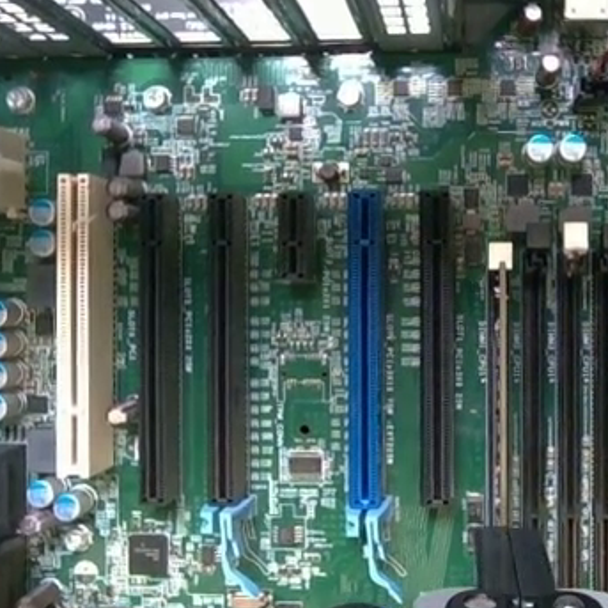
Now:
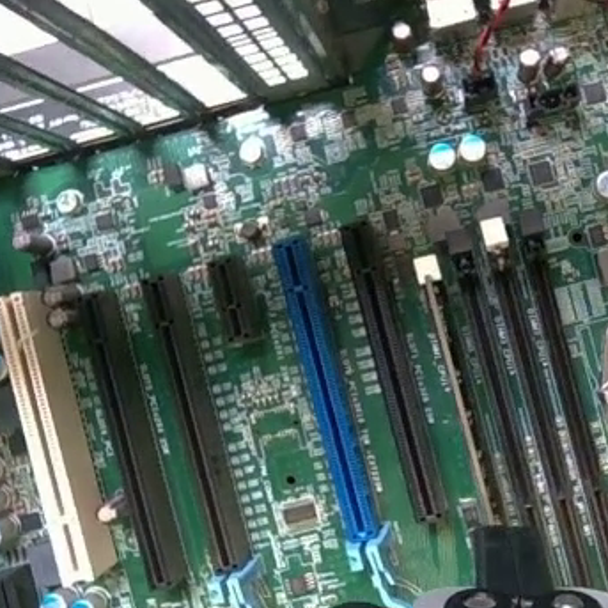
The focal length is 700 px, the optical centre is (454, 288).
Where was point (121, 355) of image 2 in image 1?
[170, 263]
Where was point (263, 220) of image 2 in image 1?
[343, 166]
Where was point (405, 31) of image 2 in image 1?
[536, 14]
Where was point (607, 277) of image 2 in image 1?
out of view
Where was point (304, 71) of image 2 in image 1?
[426, 27]
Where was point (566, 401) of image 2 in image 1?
[598, 422]
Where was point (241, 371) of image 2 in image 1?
[284, 309]
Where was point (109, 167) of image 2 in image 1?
[203, 74]
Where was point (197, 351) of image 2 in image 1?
[245, 279]
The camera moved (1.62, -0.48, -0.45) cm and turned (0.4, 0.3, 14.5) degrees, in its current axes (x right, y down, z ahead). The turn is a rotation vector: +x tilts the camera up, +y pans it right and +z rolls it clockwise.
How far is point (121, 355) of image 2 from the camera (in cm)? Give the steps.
Same point in image 1: (170, 263)
Lens distortion: small
Without the rotation = (170, 263) rotated by (-0.4, -0.3, -14.5) degrees = (169, 340)
Disparity in x = 169 - 121 = 48 px
Pixels from centre = 169 - 454 = -285 px
Depth = (focal length * move right - pixels from centre * move ahead) / disparity = (700 * 1.62 - (-285) * (-0.45)) / 48 = (1134 - 128.25) / 48 = 1005.75 / 48 = 21.0 cm
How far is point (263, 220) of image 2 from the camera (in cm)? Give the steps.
Same point in image 1: (343, 166)
Lens distortion: small
Without the rotation = (343, 166) rotated by (-0.4, -0.3, -14.5) degrees = (313, 203)
Disparity in x = 313 - 263 = 50 px
Pixels from centre = 313 - 454 = -141 px
Depth = (focal length * move right - pixels from centre * move ahead) / disparity = (700 * 1.62 - (-141) * (-0.45)) / 50 = (1134 - 63.45) / 50 = 1070.55 / 50 = 21.4 cm
